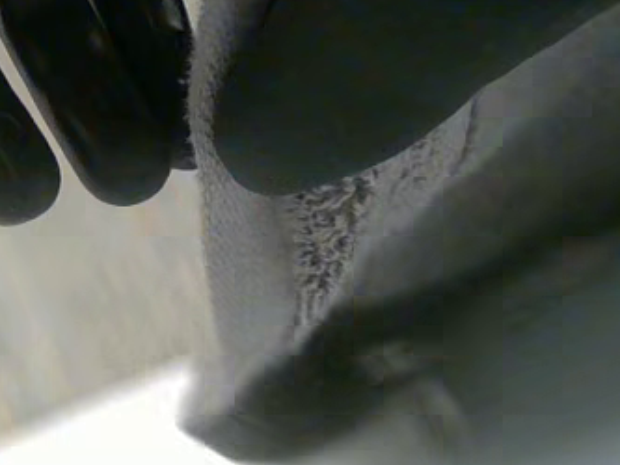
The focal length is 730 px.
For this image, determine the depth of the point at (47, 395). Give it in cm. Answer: It's roughly 58.5 cm from the lens.
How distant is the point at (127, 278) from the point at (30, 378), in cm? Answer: ~11.6 cm
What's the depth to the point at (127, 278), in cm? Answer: Its depth is about 58.3 cm.
